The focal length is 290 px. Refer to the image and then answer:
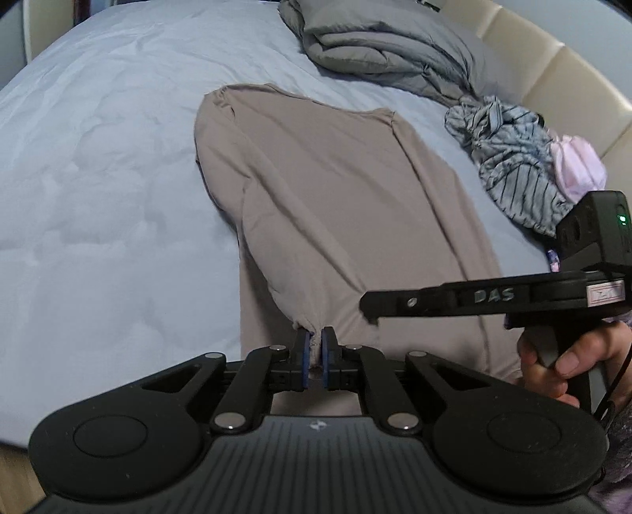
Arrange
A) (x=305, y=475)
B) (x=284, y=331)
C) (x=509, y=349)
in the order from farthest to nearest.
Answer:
1. (x=509, y=349)
2. (x=284, y=331)
3. (x=305, y=475)

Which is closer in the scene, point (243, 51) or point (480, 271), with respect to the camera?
point (480, 271)

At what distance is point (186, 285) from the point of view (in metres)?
0.258

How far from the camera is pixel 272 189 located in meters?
0.309

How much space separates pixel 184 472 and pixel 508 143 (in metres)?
0.720

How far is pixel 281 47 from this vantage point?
0.633 metres

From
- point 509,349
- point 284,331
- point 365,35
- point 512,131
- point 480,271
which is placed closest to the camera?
point 284,331

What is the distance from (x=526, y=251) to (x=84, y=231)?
0.707m

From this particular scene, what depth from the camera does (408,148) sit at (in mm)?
490

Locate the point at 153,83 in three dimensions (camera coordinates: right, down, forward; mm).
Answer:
(-305, -334, 401)

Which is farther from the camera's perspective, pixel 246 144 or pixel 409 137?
pixel 409 137

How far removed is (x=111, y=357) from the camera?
202mm

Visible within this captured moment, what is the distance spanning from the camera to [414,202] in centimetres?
42.1

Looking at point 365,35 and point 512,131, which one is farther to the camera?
point 365,35

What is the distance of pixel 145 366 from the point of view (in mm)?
211

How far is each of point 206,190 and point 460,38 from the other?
1129 mm

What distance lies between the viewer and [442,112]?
721 millimetres

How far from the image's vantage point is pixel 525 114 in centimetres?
50.0

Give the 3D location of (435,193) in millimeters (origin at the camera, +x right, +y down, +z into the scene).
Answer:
(187, -115, 442)

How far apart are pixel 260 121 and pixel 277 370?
1.353 ft

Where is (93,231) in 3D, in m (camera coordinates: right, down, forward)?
(-0.244, -0.037, 0.248)

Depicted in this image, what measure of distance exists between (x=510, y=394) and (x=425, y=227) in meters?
0.363

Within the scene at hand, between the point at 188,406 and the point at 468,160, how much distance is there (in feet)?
2.311
